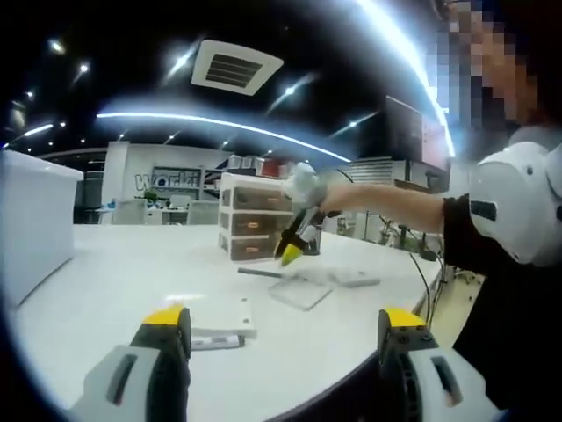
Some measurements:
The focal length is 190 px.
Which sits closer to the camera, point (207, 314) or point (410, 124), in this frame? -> point (207, 314)
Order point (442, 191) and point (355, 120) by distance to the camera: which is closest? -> point (442, 191)
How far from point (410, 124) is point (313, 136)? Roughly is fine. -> roughly 12 ft
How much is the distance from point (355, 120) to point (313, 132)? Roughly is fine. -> roughly 4 ft
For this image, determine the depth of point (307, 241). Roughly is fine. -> roughly 1 ft
